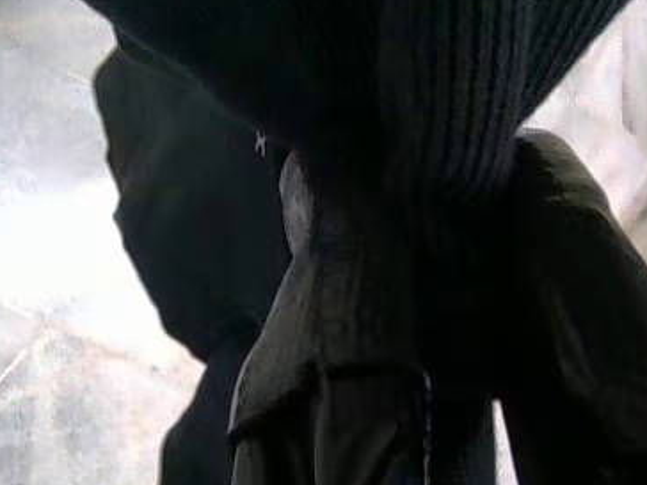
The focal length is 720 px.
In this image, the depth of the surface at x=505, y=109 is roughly 64 millimetres.
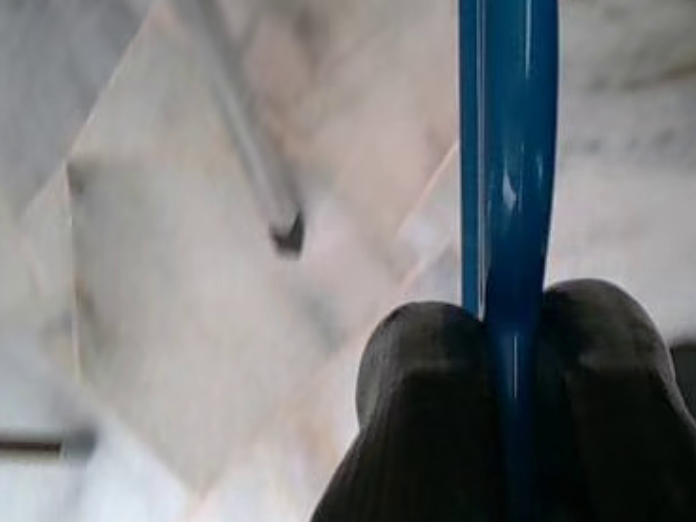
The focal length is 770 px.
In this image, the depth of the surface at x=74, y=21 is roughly 743 millimetres.
